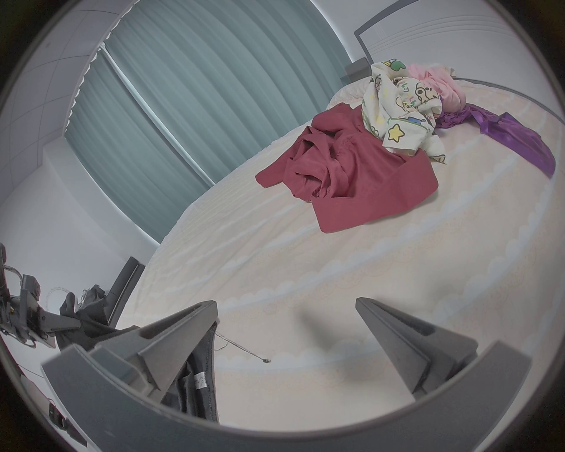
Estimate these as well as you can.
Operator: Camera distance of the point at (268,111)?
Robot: 114.1 centimetres
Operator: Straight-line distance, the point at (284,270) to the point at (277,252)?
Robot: 3.4 centimetres
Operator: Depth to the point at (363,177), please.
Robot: 19.1 centimetres
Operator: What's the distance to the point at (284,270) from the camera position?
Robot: 18.2 centimetres
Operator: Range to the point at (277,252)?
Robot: 21.0 centimetres
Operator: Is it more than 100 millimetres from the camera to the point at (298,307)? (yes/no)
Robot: yes
